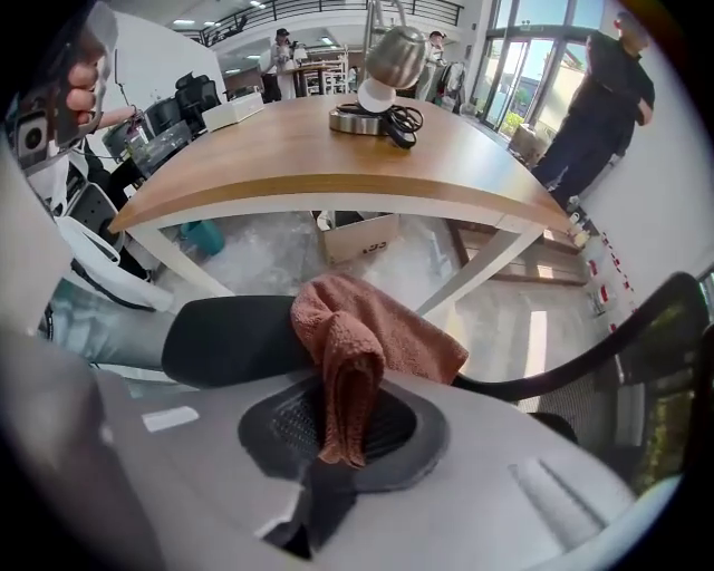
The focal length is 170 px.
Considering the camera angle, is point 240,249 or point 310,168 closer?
point 310,168

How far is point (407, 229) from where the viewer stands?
1.164 meters

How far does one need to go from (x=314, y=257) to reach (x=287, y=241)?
250mm

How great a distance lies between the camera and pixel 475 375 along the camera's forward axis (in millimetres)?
735

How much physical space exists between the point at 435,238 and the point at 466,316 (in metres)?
0.585

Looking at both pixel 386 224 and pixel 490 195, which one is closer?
pixel 490 195

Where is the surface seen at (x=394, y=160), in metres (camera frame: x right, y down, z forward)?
(0.055, -0.156, 0.187)

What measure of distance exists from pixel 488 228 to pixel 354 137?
51.66 inches

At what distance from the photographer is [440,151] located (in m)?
0.213

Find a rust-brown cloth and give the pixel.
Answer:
[364, 334]

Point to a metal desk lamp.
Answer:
[385,67]

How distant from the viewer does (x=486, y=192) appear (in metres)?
0.170

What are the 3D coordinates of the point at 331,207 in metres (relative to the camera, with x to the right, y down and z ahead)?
(-0.030, -0.107, 0.235)

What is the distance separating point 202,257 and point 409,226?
64.16 inches

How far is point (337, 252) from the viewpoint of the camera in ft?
2.873

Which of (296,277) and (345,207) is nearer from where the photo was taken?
(345,207)

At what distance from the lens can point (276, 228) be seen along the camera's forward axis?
1.176m

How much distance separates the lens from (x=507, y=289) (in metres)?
0.959

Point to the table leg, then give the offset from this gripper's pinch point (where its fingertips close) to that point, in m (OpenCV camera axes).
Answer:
[491,272], offset (0.365, -0.073, 0.254)

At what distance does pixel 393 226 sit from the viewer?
87.3 cm
